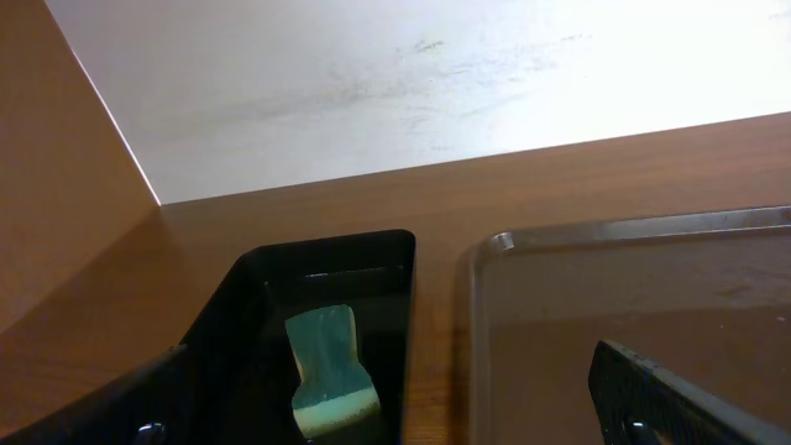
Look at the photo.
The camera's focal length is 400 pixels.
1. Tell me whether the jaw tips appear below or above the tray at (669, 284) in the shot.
The jaw tips appear below the tray at (669, 284) in the shot.
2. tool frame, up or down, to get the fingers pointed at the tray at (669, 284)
Move down.
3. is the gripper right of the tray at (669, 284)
No.
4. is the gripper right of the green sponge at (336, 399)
Yes.
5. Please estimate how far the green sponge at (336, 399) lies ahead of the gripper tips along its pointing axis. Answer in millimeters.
107 millimeters from the fingertips.
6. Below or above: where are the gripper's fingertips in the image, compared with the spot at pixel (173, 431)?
The gripper's fingertips appear above the spot at pixel (173, 431) in the image.
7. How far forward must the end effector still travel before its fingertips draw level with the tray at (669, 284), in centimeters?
Still 19.3 centimeters.
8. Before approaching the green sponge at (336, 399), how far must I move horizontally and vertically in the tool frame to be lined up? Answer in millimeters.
Shift 37 millimeters left and 140 millimeters down.
